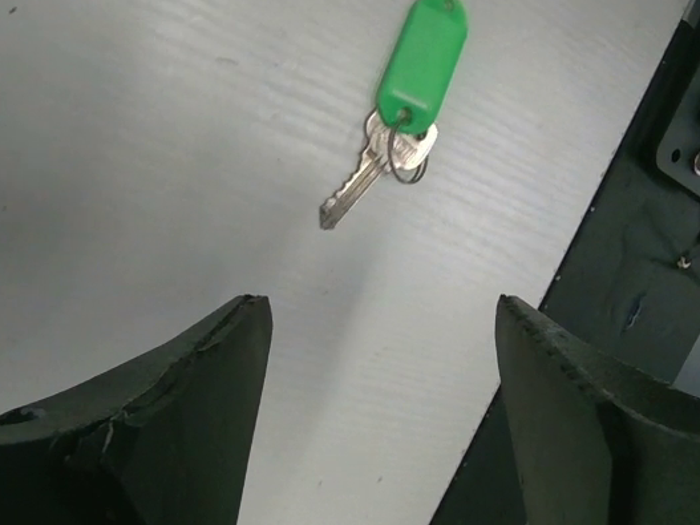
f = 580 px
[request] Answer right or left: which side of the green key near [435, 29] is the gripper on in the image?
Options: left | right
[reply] left
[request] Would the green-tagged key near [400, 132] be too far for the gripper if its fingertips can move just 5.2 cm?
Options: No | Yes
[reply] Yes
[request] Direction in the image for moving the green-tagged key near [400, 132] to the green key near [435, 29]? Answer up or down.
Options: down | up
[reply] up
